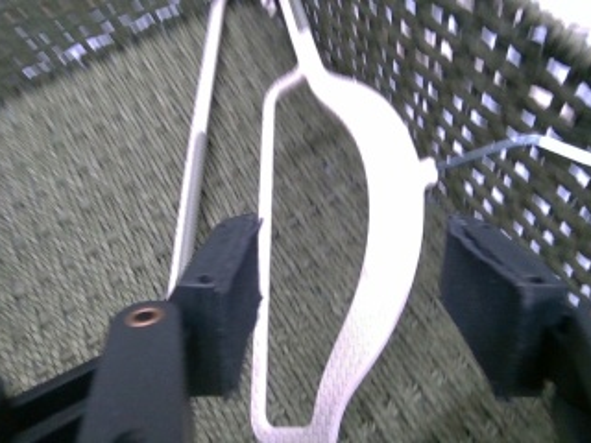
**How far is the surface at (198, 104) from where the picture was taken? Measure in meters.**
about 0.253 m

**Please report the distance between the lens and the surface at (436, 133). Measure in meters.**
about 0.189 m

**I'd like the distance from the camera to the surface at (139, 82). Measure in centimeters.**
about 26.5 cm

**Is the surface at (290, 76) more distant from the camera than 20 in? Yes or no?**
no

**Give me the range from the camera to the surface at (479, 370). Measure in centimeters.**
about 18.0 cm

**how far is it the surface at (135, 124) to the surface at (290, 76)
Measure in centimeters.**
about 10.2 cm

